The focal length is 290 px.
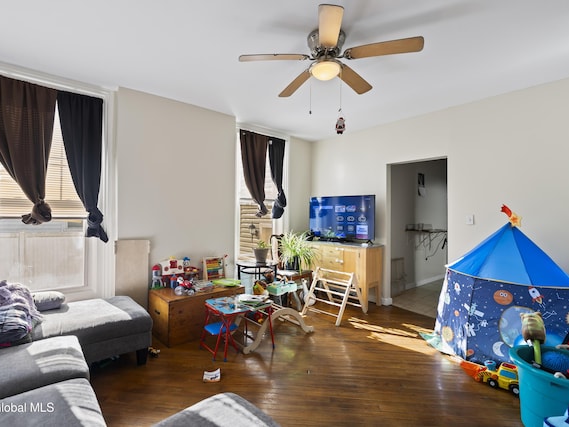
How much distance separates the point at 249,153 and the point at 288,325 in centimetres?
236

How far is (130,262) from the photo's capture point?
2936 mm

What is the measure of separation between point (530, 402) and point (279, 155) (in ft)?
12.4

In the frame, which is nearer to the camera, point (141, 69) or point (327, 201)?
point (141, 69)

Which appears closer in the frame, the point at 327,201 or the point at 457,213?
the point at 457,213

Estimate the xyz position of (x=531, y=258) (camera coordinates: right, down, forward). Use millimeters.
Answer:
(2023, 369, 2450)

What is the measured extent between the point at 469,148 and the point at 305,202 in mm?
2464

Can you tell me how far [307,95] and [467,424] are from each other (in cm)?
300

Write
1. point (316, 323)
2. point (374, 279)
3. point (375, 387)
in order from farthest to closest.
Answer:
point (374, 279) → point (316, 323) → point (375, 387)

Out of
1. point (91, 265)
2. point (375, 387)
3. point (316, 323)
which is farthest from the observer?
point (316, 323)

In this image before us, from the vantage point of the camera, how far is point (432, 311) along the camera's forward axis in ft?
12.8

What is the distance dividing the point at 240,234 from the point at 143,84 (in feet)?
7.24

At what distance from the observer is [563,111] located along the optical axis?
277cm

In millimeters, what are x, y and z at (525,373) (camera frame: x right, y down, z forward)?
(1471, 979, 1824)

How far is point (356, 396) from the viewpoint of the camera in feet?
6.73

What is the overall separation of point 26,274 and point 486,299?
4014mm

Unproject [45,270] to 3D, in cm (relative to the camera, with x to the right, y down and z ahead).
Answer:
(-227, 54, 262)

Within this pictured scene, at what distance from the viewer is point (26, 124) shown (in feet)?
7.96

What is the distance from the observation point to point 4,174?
2.41 m

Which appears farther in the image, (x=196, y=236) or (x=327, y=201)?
(x=327, y=201)

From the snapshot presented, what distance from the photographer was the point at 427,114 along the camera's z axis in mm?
3738

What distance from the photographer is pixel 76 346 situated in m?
1.79

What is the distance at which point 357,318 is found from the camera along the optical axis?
11.9 ft
